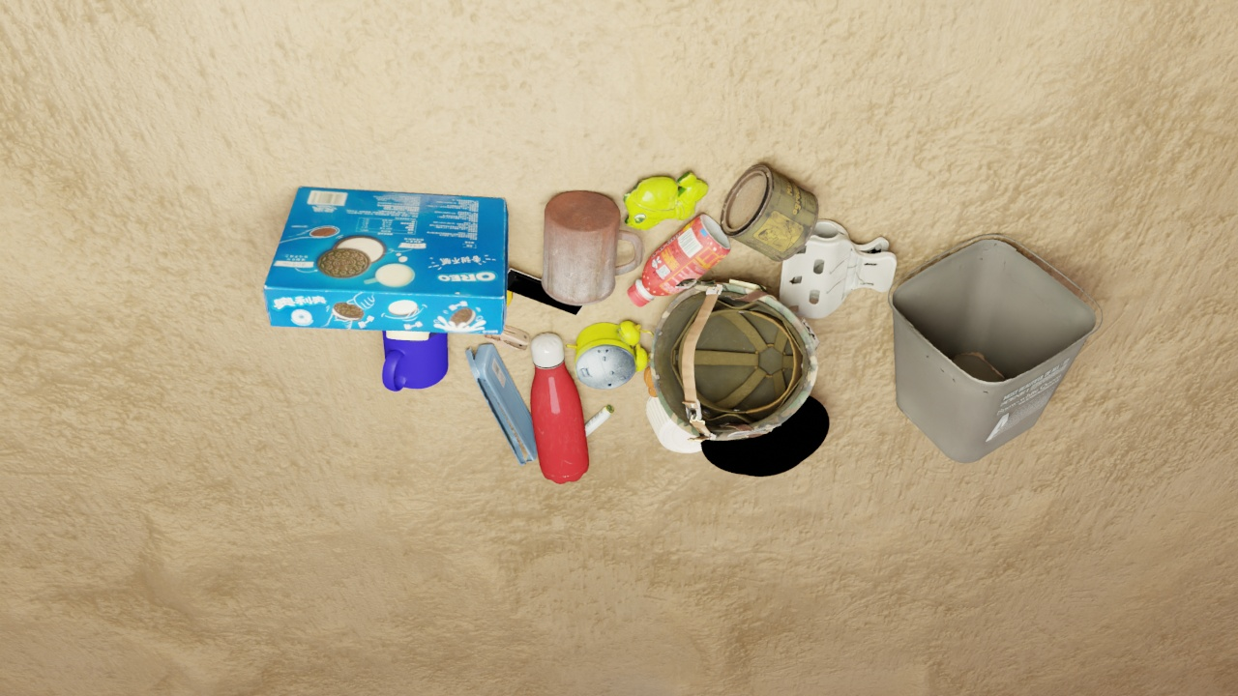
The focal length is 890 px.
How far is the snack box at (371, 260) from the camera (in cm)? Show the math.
Edges: (273, 257), (508, 266)
Real size across the view ≈ 25.4 cm
Apparent size = √((508 − 273)² + (266 − 257)²) = 235 px
Distance from the camera = focal length × real size / apparent size = 890 × 25.4 / 235 = 96.2 cm
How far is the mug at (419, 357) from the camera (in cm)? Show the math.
Edges: (383, 361), (448, 361)
Real size across the view ≈ 8.1 cm
Apparent size = 448 − 383 = 65 px
Distance from the camera = focal length × real size / apparent size = 890 × 8.1 / 65 = 110.9 cm
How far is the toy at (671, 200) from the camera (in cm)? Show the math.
Edges: (625, 208), (708, 185)
Real size across the view ≈ 10.0 cm
Apparent size = √((708 − 625)² + (208 − 185)²) = 86 px
Distance from the camera = focal length × real size / apparent size = 890 × 10.0 / 86 = 103.5 cm
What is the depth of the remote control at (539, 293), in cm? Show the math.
Edges: (507, 281), (581, 307)
Real size across the view ≈ 9.8 cm
Apparent size = √((581 − 507)² + (307 − 281)²) = 78 px
Distance from the camera = focal length × real size / apparent size = 890 × 9.8 / 78 = 111.8 cm
